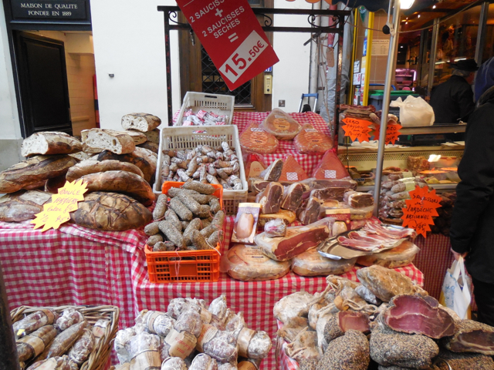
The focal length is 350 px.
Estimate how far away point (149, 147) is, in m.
3.502
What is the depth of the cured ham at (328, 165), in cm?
306.2
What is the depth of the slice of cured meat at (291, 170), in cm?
306.1
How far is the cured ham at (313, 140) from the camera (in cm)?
336.7
